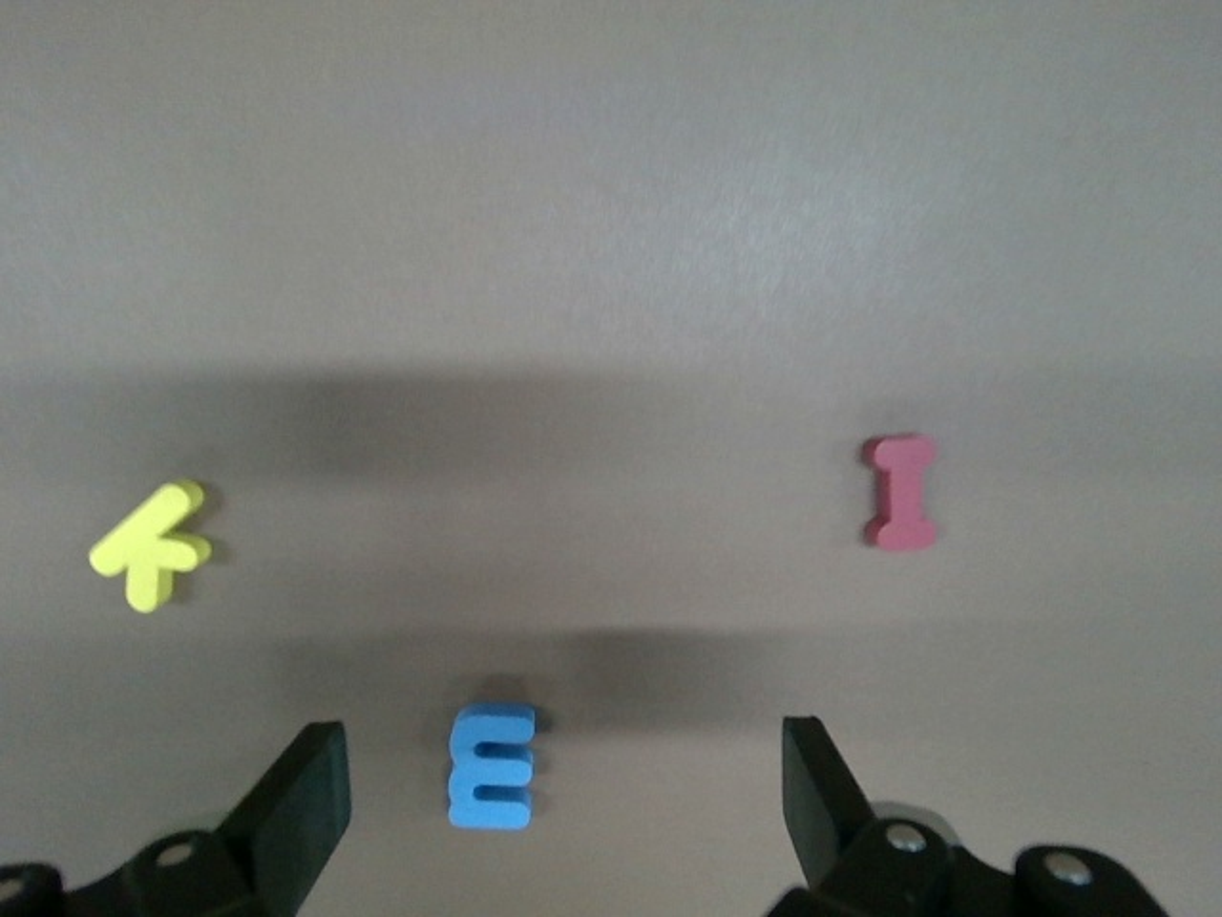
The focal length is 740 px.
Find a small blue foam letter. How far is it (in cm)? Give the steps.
Pixel: (493, 763)
Edges: (488, 827), (493, 703)
Size in the image = √((493 - 488)² + (827 - 703)²) = 124 px
Physical size ≈ 3.7 cm
Depth = focal length × physical size / size in the image = 740 × 3.7 / 124 = 22.1 cm
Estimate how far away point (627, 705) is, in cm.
21.7
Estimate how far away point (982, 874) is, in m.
0.103
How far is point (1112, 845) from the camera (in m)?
0.232
